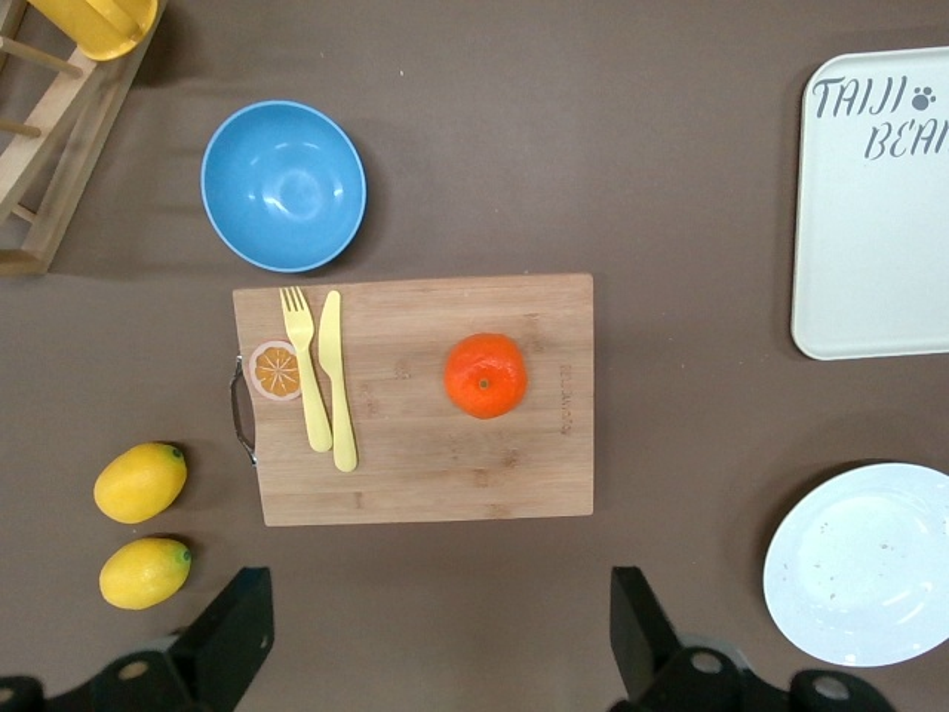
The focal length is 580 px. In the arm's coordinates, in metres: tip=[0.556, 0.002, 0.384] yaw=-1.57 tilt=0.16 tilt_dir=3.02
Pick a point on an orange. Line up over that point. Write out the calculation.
Orange: pixel (485, 374)
Spot straight below the gripper: (475, 330)
Error right in the image: about 0.010 m
Error up in the image: about -0.027 m
Image right, in the arm's axes = (cos(yaw), sin(yaw)) = (cos(-1.57), sin(-1.57)) = (0.001, -1.000)
Image up, in the arm's axes = (-sin(yaw), cos(yaw)) = (1.000, 0.001)
Move = error right * image right + error up * image up = 0.010 * (0.001, -1.000) + (-0.027) * (1.000, 0.001) = (-0.027, -0.010) m
Goal = tip + move = (0.556, 0.002) + (-0.027, -0.010) = (0.529, -0.008) m
Distance to move = sqrt((-0.027)^2 + (-0.010)^2) = 0.029 m
Lined up before moving (within 0.02 m)? 0.029 >= 0.02, so no
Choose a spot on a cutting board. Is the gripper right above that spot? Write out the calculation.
Cutting board: pixel (436, 463)
Spot straight below the gripper: (475, 330)
Error right in the image: about -0.040 m
Error up in the image: about -0.132 m
Image right, in the arm's axes = (cos(yaw), sin(yaw)) = (cos(-1.57), sin(-1.57)) = (0.001, -1.000)
Image up, in the arm's axes = (-sin(yaw), cos(yaw)) = (1.000, 0.001)
Move = error right * image right + error up * image up = -0.040 * (0.001, -1.000) + (-0.132) * (1.000, 0.001) = (-0.132, 0.040) m
Goal = tip + move = (0.556, 0.002) + (-0.132, 0.040) = (0.424, 0.042) m
Distance to move = sqrt((-0.132)^2 + 0.040^2) = 0.138 m
Lined up (within 0.02 m)? 0.138 >= 0.02, so no
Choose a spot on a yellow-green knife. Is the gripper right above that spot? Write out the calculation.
Yellow-green knife: pixel (331, 334)
Spot straight below the gripper: (475, 330)
Error right in the image: about -0.133 m
Error up in the image: about -0.002 m
Image right, in the arm's axes = (cos(yaw), sin(yaw)) = (cos(-1.57), sin(-1.57)) = (0.001, -1.000)
Image up, in the arm's axes = (-sin(yaw), cos(yaw)) = (1.000, 0.001)
Move = error right * image right + error up * image up = -0.133 * (0.001, -1.000) + (-0.002) * (1.000, 0.001) = (-0.002, 0.133) m
Goal = tip + move = (0.556, 0.002) + (-0.002, 0.133) = (0.554, 0.135) m
Distance to move = sqrt((-0.002)^2 + 0.133^2) = 0.133 m
Lined up (within 0.02 m)? 0.133 >= 0.02, so no
